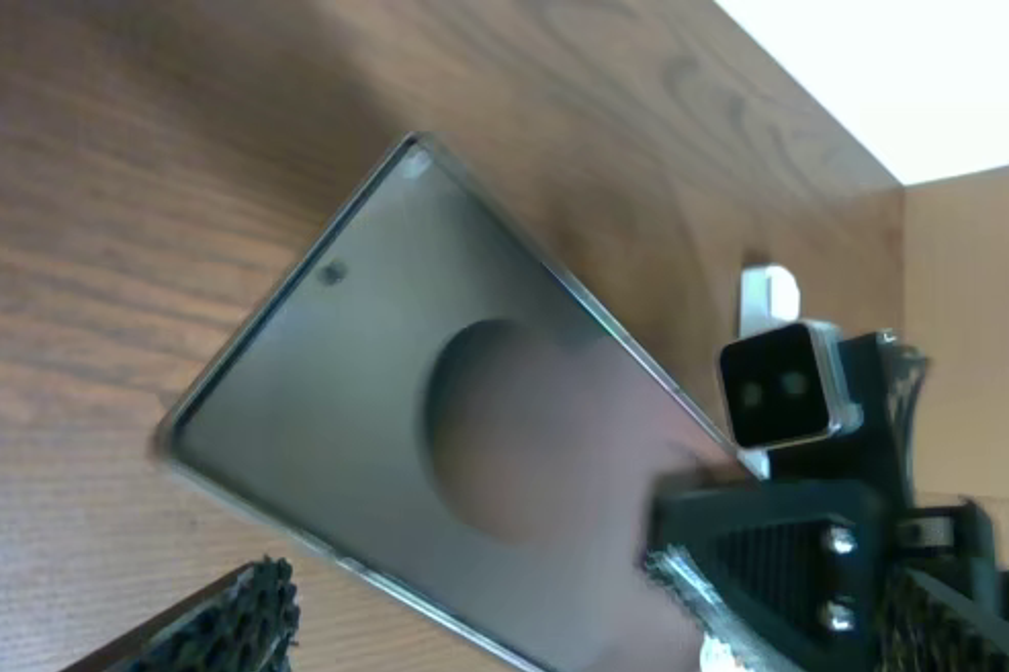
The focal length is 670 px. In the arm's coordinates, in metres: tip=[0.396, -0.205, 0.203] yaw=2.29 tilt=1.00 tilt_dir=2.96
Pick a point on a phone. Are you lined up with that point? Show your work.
Phone: pixel (430, 412)
Going straight down, the gripper lands at: (437, 568)
Offset right in the picture ≈ 0.000 m
Offset up in the picture ≈ 0.028 m
Picture right, in the arm's axes = (cos(yaw), sin(yaw)) = (cos(2.29), sin(2.29)) = (-0.659, 0.752)
Picture up, in the arm's axes = (-sin(yaw), cos(yaw)) = (-0.752, -0.659)
Move = offset right × picture right + offset up × picture up = 0.000 × (-0.659, 0.752) + 0.028 × (-0.752, -0.659) = (-0.021, -0.018) m
Goal = tip + move = (0.396, -0.205) + (-0.021, -0.018) = (0.375, -0.223) m
Length of the move = √((-0.021)² + (-0.018)²) = 0.028 m
Lined up (within 0.02 m)? 0.028 ≥ 0.02, so no
